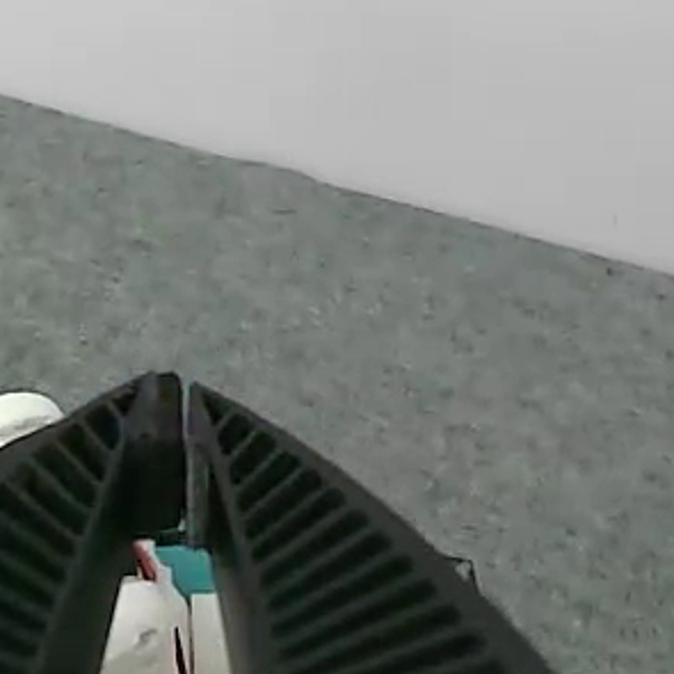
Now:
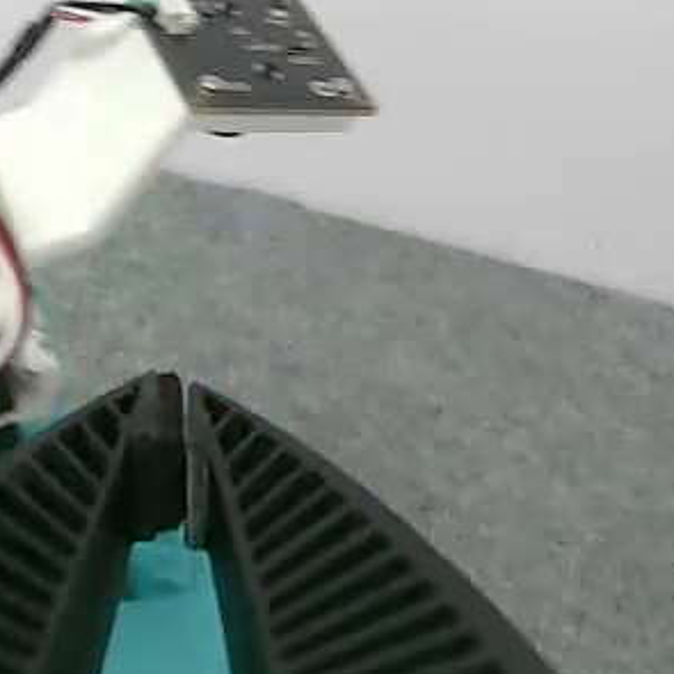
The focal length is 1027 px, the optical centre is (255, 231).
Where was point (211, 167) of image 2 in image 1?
[218, 140]
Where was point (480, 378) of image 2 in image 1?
[492, 358]
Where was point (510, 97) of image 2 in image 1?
[527, 68]
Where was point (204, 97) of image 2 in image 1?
moved
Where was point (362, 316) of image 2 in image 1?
[371, 295]
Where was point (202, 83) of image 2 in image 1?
moved
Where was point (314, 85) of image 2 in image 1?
moved
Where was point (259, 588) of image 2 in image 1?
on the gripper
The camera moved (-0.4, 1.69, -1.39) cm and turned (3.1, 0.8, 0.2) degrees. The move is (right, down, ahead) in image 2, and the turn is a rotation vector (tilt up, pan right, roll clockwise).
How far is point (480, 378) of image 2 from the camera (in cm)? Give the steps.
Match in image 1: (492, 358)
Lens distortion: small
Corrected for the turn = (492, 358) rotated by (-3.1, -0.8, -0.2) degrees = (479, 414)
Disparity in y = 414 - 378 = 36 px
Pixels from centre = 414 - 231 = 183 px
Depth = (focal length * move down - pixels from centre * move ahead) / disparity = (1027 * 1.69 - 183 * (-1.39)) / 36 = (1735.63 - (-254.37)) / 36 = 1990 / 36 = 55.3 cm
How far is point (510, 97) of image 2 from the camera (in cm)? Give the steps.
Match in image 1: (527, 68)
Lens distortion: small
Corrected for the turn = (527, 68) rotated by (-3.1, -0.8, -0.2) degrees = (509, 124)
Disparity in y = 124 - 97 = 27 px
Pixels from centre = 124 - 231 = -107 px
Depth = (focal length * move down - pixels from centre * move ahead) / disparity = (1027 * 1.69 - (-107) * (-1.39)) / 27 = (1735.63 - 148.73) / 27 = 1586.9 / 27 = 58.8 cm
